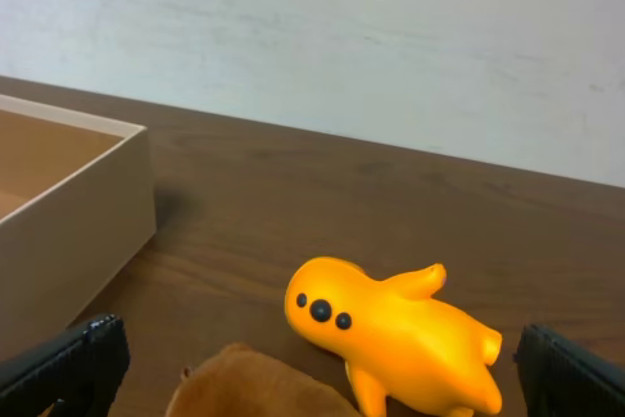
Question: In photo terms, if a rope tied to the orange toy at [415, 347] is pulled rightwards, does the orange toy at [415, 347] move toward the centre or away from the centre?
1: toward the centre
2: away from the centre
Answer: 2: away from the centre

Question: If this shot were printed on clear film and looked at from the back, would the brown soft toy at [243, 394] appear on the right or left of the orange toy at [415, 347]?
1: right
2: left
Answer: 1: right

